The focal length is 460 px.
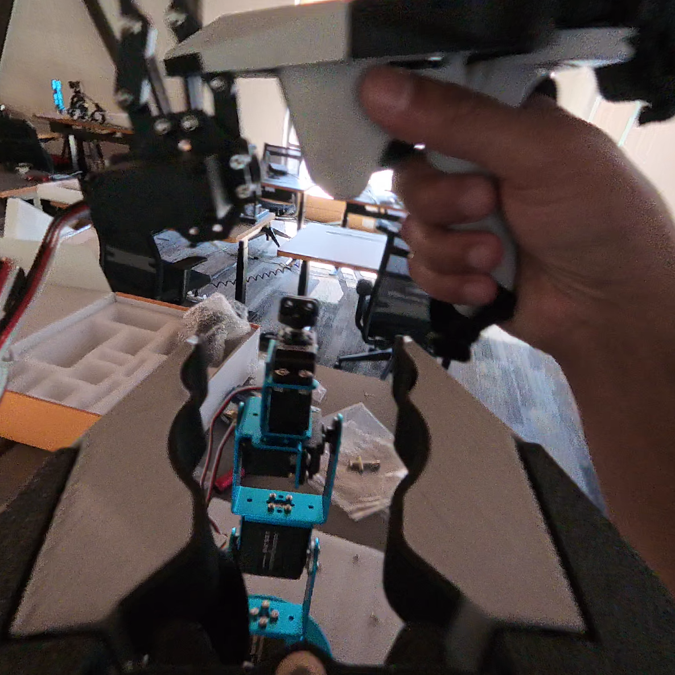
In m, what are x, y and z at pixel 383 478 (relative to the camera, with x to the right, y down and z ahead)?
(0.061, 0.200, 0.625)

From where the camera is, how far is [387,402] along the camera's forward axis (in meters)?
0.811

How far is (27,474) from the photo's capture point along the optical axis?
0.527 metres

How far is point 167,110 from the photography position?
0.176 m

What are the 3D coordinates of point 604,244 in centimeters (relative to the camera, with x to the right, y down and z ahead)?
(9.3, -3.1, 17.3)

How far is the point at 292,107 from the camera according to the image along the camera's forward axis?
168 mm

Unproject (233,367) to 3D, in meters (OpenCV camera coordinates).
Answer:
(-0.167, 0.051, 0.712)

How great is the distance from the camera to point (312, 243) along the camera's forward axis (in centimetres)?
284.9

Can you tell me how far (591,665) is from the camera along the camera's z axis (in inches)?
2.17

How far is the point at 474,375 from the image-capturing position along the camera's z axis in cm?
325.4

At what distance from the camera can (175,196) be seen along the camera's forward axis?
0.556 ft

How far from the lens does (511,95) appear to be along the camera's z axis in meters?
0.181
